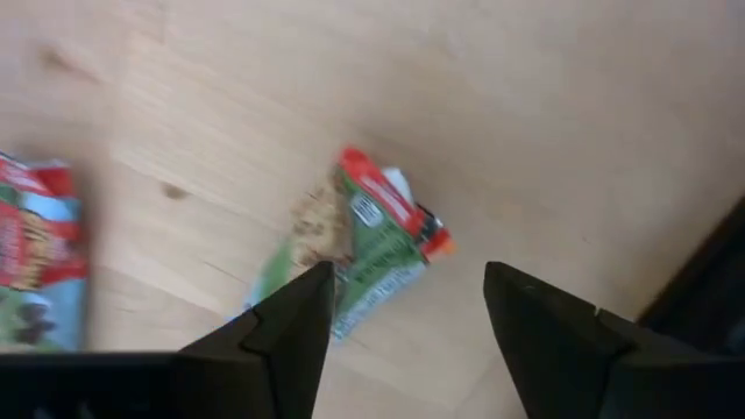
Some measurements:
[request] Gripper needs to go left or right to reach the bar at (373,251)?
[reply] Easy: left.
